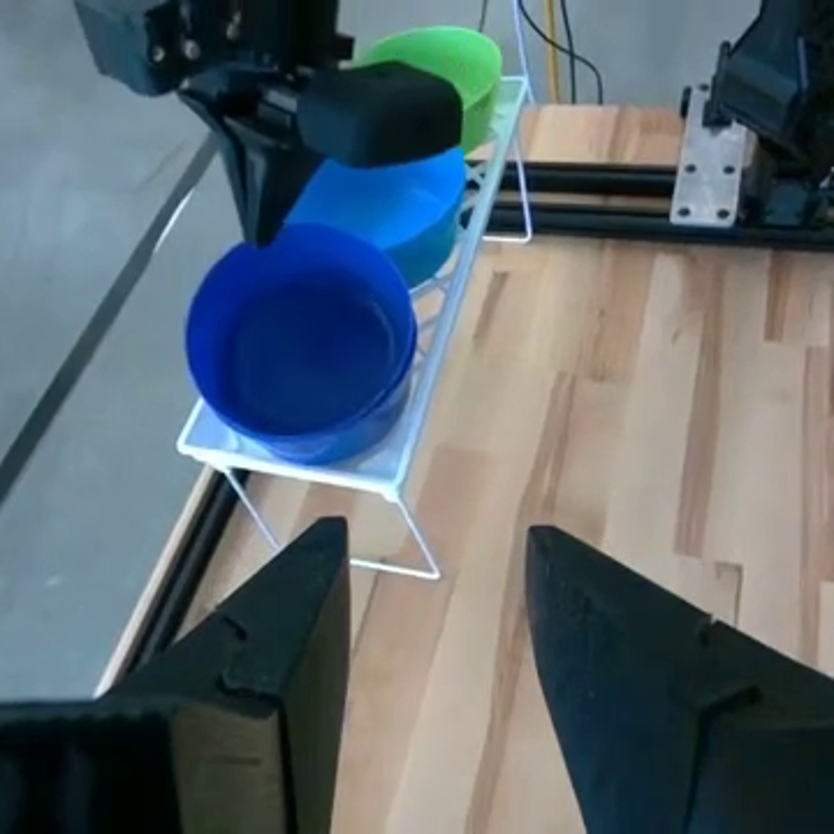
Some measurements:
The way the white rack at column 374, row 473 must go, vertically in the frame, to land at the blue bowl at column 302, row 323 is up.
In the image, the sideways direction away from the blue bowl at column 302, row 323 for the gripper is right.
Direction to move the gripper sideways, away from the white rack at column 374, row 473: right.
